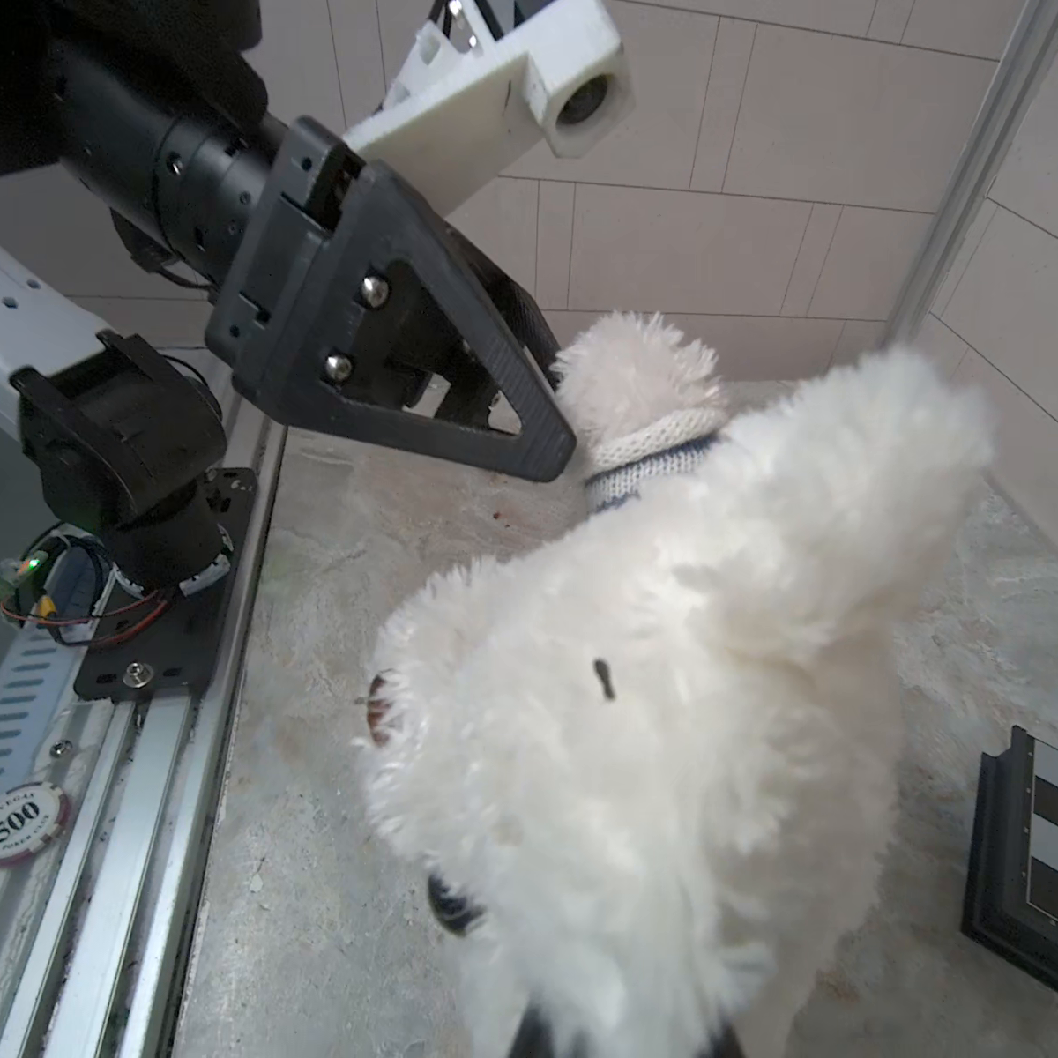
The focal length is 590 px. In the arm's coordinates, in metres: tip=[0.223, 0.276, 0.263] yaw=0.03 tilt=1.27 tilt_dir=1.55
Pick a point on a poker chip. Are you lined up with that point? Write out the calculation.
Poker chip: pixel (18, 825)
Spot straight below the gripper: (601, 910)
Error right in the picture ≈ -0.268 m
Error up in the picture ≈ 0.108 m
Picture right, in the arm's axes = (cos(yaw), sin(yaw)) = (cos(0.03), sin(0.03)) = (1.000, 0.030)
Picture up, in the arm's axes = (-sin(yaw), cos(yaw)) = (-0.030, 1.000)
Move = error right × picture right + error up × picture up = -0.268 × (1.000, 0.030) + 0.108 × (-0.030, 1.000) = (-0.271, 0.100) m
New position = tip + move = (0.223, 0.276) + (-0.271, 0.100) = (-0.048, 0.376) m
Length of the move = √((-0.271)² + 0.100²) = 0.289 m
Lined up (within 0.02 m)? 0.289 ≥ 0.02, so no
